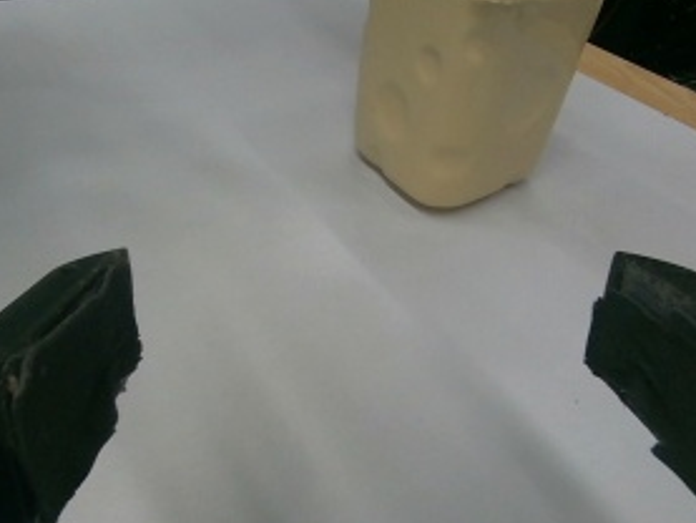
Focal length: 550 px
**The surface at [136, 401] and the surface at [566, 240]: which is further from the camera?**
The surface at [566, 240]

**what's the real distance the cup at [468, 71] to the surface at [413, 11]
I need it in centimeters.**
3.5 cm

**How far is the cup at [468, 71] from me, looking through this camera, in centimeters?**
22.5 cm

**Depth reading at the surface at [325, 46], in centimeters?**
41.4 cm

